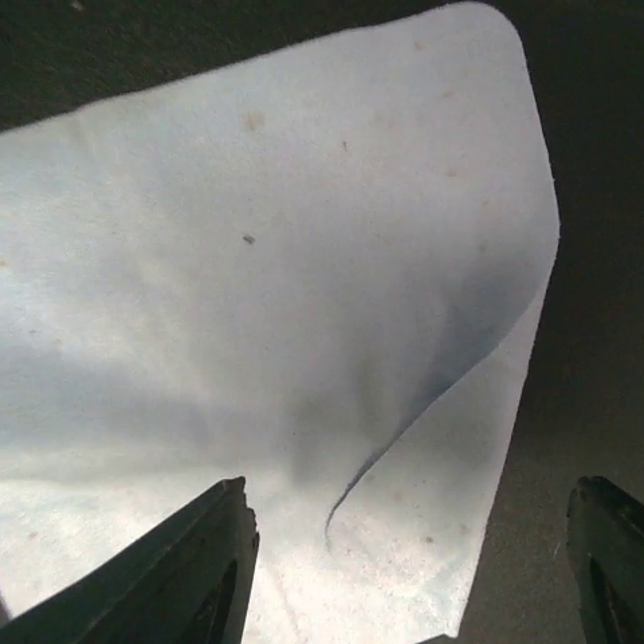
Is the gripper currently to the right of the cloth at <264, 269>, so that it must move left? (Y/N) Y.
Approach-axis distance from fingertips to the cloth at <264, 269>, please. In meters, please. 0.026 meters.
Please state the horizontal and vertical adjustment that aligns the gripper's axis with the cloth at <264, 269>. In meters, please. 0.029 meters to the left / 0.036 meters up.
